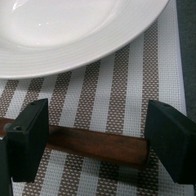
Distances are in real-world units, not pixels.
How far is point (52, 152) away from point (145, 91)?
8.0 centimetres

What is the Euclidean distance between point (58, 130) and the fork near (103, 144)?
2.7 centimetres

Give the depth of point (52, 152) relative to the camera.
11.8 centimetres

